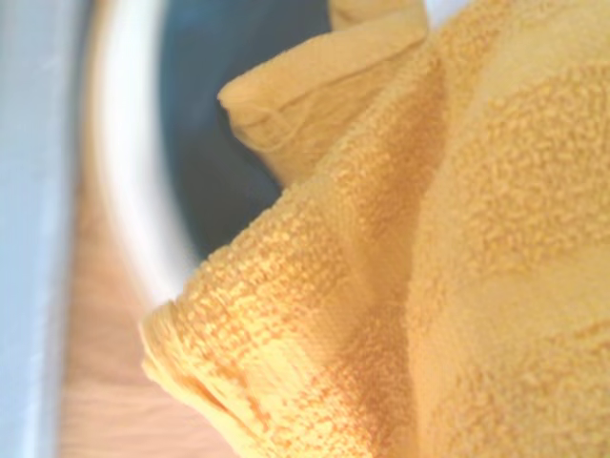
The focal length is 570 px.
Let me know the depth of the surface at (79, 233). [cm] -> 18.5 cm
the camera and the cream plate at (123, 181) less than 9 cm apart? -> No
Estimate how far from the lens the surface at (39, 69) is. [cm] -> 18.8 cm
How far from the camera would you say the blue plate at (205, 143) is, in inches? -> 7.3 in
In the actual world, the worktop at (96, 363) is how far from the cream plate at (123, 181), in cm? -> 5.9 cm
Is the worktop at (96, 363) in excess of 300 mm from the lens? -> No
